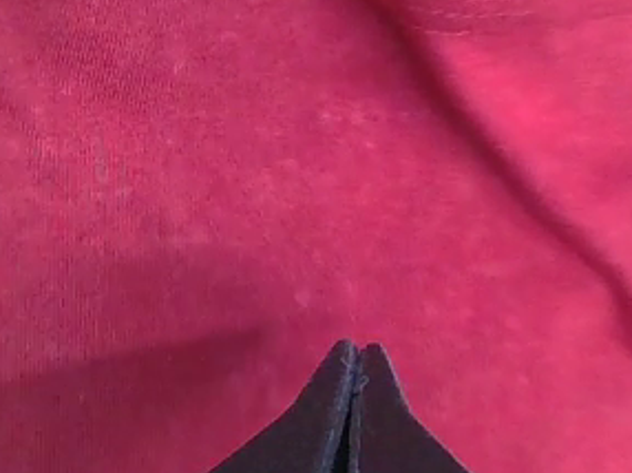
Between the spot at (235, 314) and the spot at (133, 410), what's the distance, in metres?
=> 0.025 metres
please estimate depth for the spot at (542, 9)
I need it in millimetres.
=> 169 millimetres
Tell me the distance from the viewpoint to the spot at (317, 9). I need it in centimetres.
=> 15.6 centimetres
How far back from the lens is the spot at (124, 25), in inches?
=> 5.6 inches
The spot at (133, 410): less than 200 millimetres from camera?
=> yes
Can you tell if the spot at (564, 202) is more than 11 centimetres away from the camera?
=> yes
